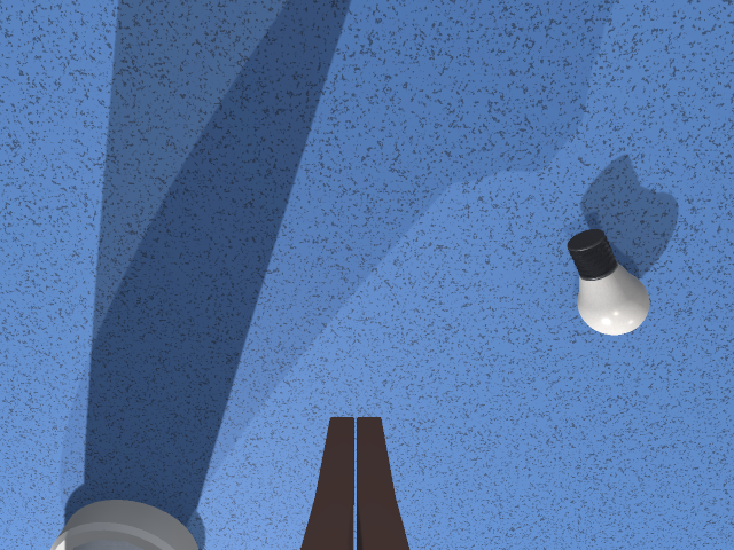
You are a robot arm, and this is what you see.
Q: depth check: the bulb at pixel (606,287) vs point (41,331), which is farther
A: point (41,331)
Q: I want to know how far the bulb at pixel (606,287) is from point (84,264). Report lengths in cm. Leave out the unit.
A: 24.9
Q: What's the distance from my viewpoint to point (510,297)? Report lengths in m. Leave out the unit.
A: 0.260
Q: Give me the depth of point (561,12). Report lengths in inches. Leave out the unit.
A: 8.1
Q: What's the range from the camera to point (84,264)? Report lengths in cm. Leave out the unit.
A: 26.0
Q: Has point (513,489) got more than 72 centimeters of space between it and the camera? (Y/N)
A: N
